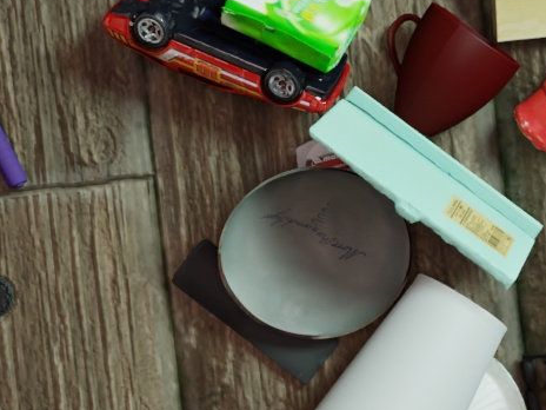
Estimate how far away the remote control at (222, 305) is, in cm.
87.9
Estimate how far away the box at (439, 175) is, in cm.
83.3
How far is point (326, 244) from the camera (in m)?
0.825
